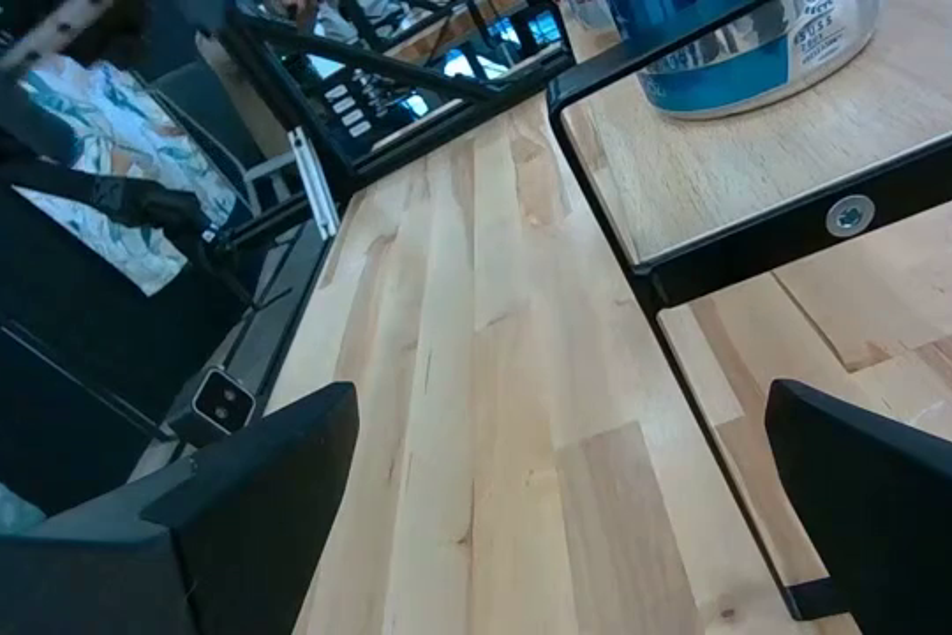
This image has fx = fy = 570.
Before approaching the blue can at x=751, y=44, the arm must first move 3.7 cm right and 6.7 cm up.
